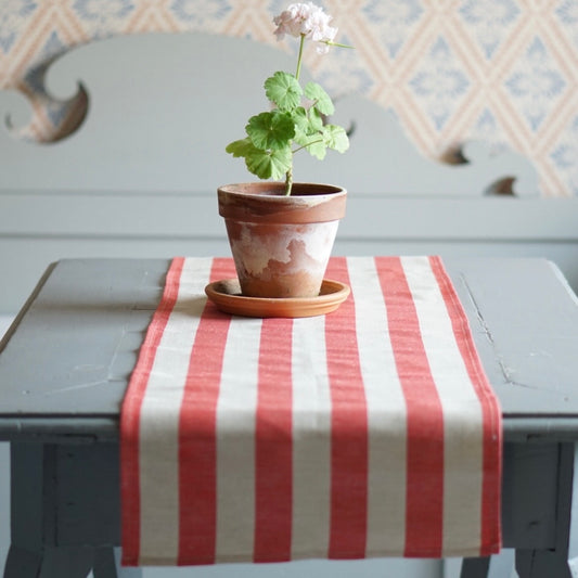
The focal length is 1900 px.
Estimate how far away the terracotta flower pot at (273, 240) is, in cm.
219.0
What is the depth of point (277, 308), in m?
2.187
